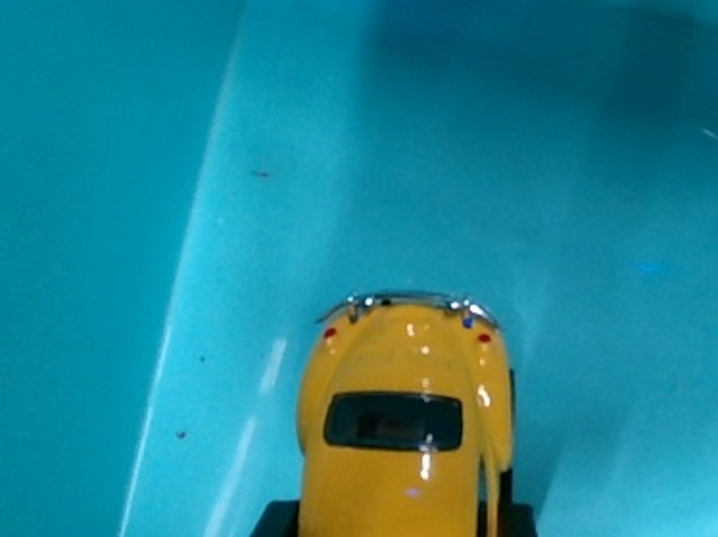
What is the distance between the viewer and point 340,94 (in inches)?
7.25

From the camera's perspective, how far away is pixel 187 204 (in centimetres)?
19.9

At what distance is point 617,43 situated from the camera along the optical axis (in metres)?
0.160

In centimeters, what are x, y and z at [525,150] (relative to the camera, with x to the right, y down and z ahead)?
(3.8, -2.7, 16.7)

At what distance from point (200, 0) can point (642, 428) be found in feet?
0.465

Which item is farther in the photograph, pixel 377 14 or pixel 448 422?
pixel 377 14

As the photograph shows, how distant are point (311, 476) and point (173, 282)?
3.15 inches

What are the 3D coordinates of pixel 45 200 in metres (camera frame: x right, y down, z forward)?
(-0.063, -0.014, 0.159)

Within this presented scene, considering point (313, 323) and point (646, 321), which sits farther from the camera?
point (313, 323)

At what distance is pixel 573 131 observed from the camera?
0.534 ft

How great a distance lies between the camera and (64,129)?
157 millimetres

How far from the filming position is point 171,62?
0.178 m

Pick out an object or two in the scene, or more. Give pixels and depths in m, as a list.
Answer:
- yellow car [402, 524]: 0.138 m

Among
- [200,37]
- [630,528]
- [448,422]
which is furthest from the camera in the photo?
[200,37]

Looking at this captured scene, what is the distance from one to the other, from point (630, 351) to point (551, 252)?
0.028m

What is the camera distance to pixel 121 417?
20.3cm

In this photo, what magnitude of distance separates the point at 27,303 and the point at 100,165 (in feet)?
0.108

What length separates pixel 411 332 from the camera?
150 millimetres
